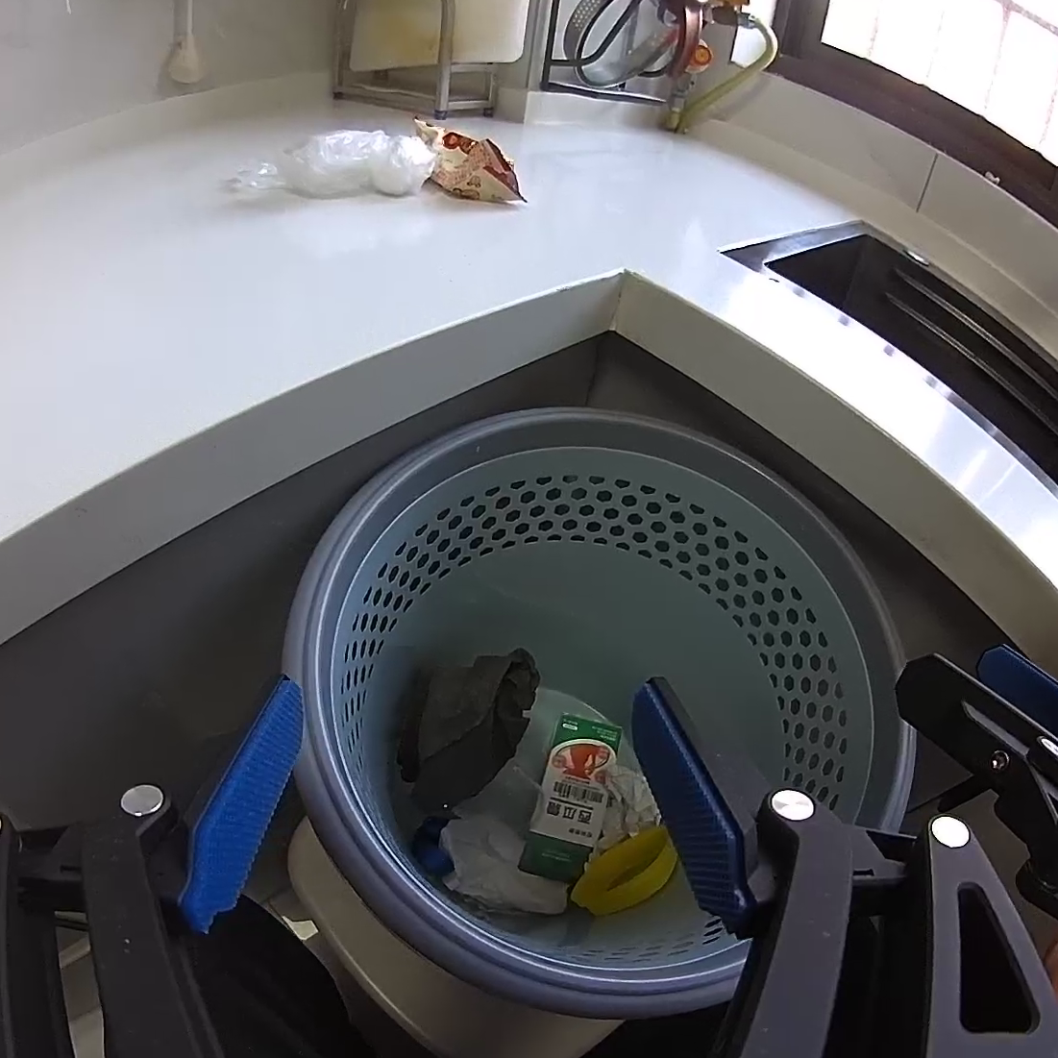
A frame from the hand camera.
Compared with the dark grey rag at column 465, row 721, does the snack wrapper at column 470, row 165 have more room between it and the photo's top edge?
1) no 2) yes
1
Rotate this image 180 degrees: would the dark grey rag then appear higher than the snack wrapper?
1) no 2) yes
2
